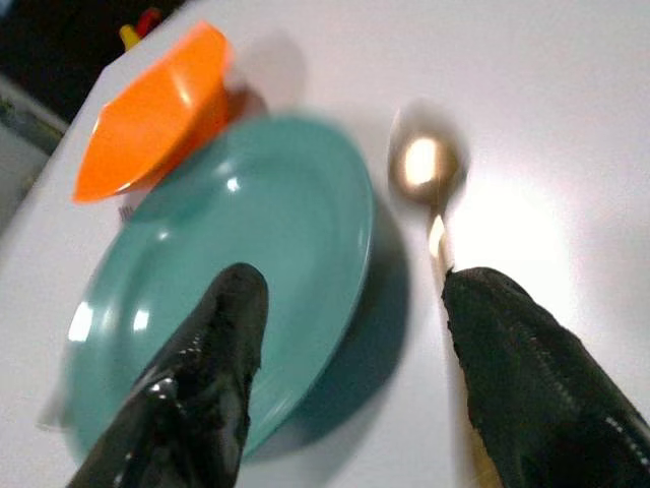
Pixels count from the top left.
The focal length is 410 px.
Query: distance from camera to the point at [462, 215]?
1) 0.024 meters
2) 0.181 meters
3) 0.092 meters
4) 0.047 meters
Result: 2)
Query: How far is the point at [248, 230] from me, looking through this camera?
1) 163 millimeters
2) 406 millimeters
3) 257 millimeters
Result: 3)
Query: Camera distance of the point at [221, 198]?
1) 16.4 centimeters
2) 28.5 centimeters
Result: 2)
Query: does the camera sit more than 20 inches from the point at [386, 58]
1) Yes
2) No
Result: 2)
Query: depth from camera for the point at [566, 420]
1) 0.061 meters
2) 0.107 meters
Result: 1)
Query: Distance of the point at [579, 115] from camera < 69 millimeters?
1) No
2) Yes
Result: 1)
